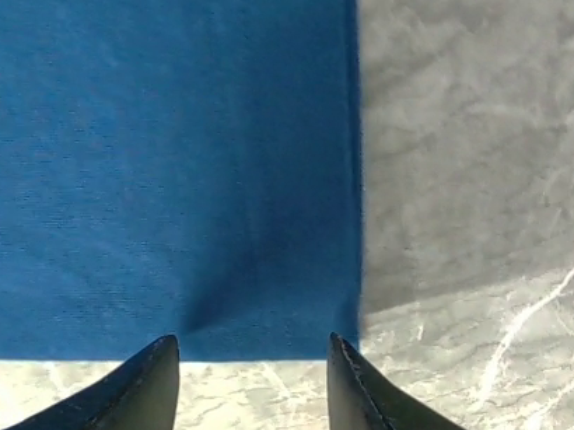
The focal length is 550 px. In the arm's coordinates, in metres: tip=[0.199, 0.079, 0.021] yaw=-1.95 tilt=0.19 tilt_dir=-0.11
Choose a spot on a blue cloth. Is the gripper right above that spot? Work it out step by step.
Blue cloth: pixel (83, 153)
Where the gripper would land: (254, 316)
Error right in the image ≈ -0.038 m
Error up in the image ≈ 0.052 m
Image right, in the arm's axes = (cos(yaw), sin(yaw)) = (cos(-1.95), sin(-1.95)) = (-0.370, -0.929)
Image up, in the arm's axes = (-sin(yaw), cos(yaw)) = (0.929, -0.370)
Move = error right × image right + error up × image up = -0.038 × (-0.370, -0.929) + 0.052 × (0.929, -0.370) = (0.062, 0.016) m
New position = tip + move = (0.199, 0.079) + (0.062, 0.016) = (0.261, 0.095) m
Distance to move = √(0.062² + 0.016²) = 0.064 m
Lined up (within 0.02 m)? 0.064 ≥ 0.02, so no
